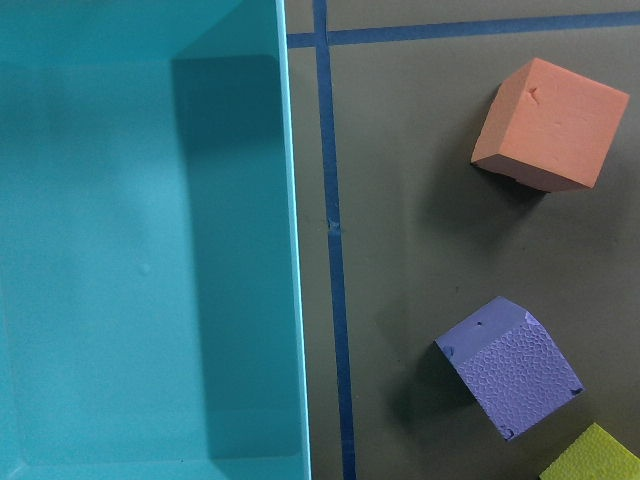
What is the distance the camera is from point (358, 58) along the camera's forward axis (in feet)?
1.09

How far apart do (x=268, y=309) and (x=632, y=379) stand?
28.2 cm

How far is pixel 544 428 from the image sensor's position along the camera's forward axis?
1.171ft

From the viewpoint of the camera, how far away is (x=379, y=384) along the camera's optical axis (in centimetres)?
35.5

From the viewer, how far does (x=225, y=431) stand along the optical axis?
359 millimetres

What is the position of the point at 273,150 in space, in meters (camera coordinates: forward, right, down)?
(0.339, -0.034, -0.067)

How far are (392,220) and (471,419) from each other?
0.542 ft

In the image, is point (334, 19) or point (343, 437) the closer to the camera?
point (334, 19)

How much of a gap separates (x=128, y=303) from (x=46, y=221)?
8.5cm

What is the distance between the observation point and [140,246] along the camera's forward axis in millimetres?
346

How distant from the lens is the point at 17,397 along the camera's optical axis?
0.36m

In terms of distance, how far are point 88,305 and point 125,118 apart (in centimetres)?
14.2

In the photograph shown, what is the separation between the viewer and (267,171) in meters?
0.34

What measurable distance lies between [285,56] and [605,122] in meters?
0.20

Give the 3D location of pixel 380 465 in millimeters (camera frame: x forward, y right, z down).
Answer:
(361, 47, 173)

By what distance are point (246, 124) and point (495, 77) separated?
0.597 feet

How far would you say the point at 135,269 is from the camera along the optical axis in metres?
0.35

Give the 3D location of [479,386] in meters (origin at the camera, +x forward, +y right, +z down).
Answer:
(0.296, 0.101, 0.092)

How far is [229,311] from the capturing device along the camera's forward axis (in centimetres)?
35.0

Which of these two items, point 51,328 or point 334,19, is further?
point 51,328
